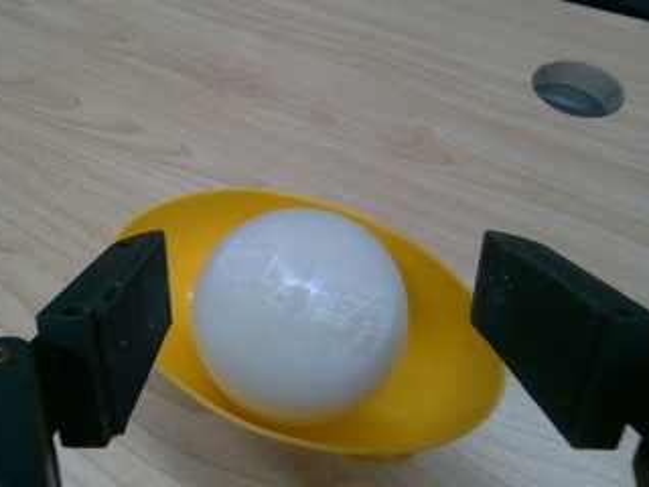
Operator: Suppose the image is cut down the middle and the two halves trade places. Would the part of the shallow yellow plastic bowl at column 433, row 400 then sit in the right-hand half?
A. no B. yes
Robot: A.
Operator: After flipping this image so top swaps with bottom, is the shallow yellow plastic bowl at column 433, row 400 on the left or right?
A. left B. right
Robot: B.
